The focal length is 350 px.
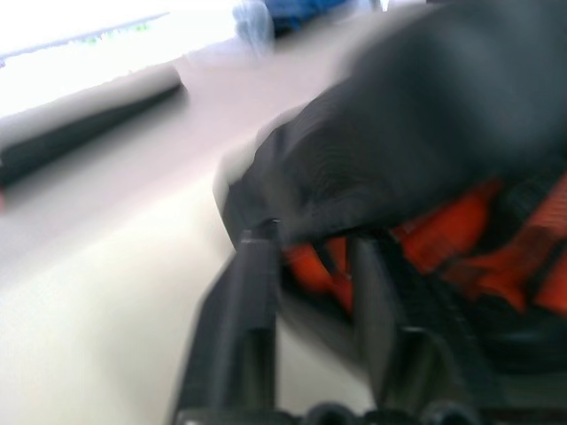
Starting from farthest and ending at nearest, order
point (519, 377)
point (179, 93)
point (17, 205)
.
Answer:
point (179, 93)
point (17, 205)
point (519, 377)

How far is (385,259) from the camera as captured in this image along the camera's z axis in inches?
2.94

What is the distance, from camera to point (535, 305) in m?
0.123

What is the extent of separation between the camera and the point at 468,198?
0.127 meters

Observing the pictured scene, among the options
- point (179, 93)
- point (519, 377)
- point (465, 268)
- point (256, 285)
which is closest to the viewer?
point (256, 285)

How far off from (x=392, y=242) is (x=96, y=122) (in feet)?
1.036

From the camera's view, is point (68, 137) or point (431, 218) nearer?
point (431, 218)

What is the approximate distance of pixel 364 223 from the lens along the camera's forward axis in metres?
0.089

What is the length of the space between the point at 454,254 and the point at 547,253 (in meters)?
0.032

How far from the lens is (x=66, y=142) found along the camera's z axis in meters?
0.299

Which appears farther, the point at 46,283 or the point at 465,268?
the point at 46,283

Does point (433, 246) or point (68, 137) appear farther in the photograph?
point (68, 137)

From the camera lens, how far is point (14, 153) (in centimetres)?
27.4

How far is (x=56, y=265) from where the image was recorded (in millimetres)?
202

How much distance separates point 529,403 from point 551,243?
58 millimetres

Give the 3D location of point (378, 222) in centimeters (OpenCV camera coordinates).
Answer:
(2.4, 0.2, 8.9)

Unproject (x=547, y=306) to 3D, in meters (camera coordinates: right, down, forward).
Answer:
(0.095, 0.034, 0.124)

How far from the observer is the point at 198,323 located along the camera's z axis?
0.067 m

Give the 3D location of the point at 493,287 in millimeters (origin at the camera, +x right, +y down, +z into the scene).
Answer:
(75, 27, 124)

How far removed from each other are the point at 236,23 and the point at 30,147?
31.5 centimetres

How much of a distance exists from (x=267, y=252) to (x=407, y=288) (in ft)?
0.098

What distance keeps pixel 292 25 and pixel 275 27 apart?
38 millimetres

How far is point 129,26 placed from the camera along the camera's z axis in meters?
0.674
